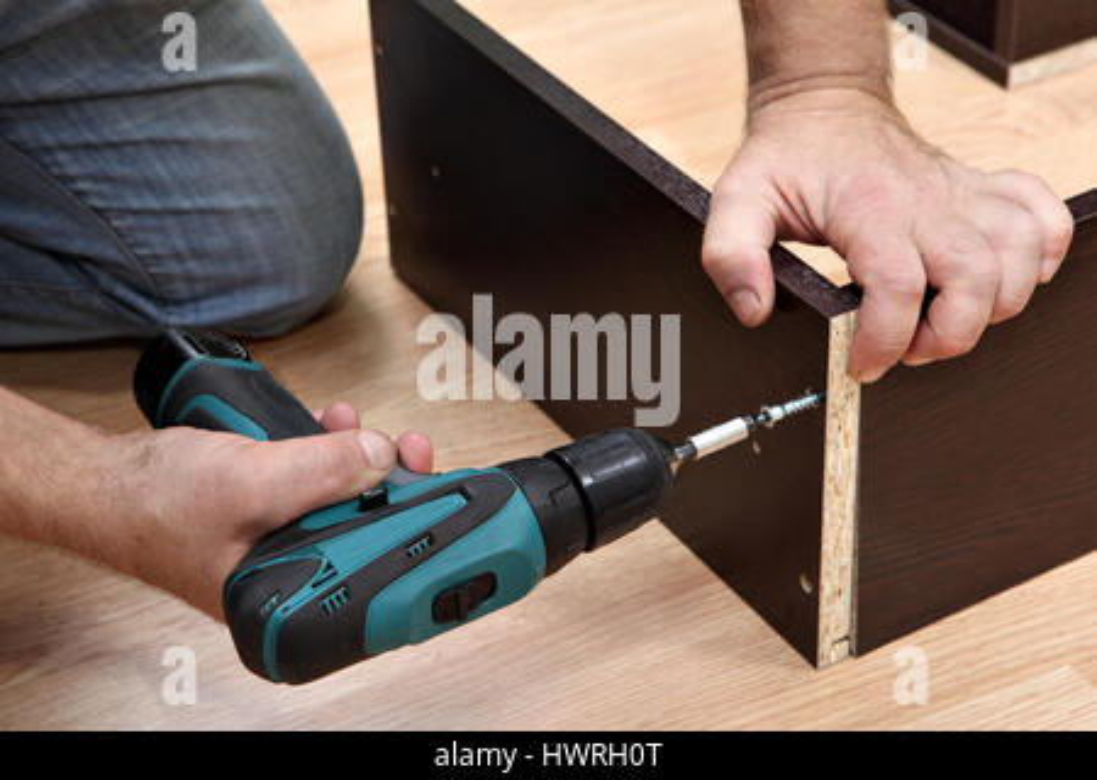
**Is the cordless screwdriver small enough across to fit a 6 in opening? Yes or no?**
yes

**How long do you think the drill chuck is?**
2.3 in

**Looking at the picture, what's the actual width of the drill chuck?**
1.6 in

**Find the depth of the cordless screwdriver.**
38.9 in

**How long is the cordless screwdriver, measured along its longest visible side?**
10.3 in

